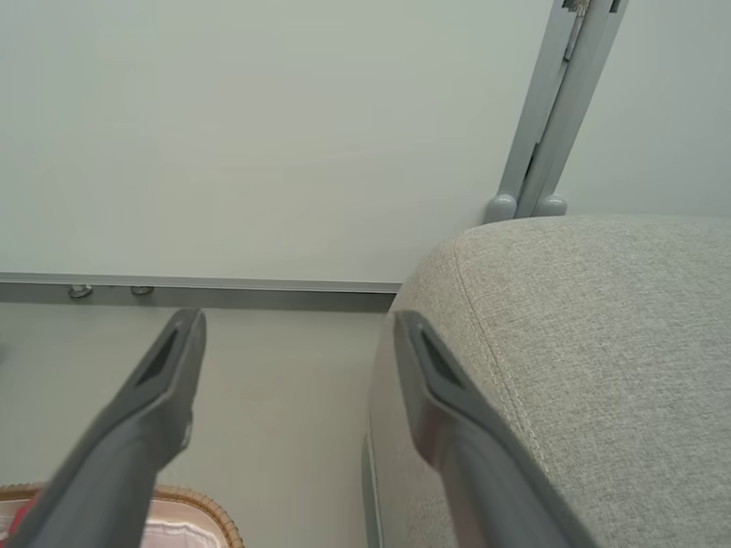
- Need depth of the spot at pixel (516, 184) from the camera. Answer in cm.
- 68.8 cm
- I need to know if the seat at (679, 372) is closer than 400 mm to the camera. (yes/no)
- Yes
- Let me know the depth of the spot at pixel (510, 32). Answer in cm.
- 57.5 cm
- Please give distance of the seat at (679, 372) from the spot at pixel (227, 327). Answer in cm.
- 61.4 cm
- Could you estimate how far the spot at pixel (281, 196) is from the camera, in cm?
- 65.7 cm
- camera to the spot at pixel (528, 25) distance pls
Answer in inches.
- 22.6 in
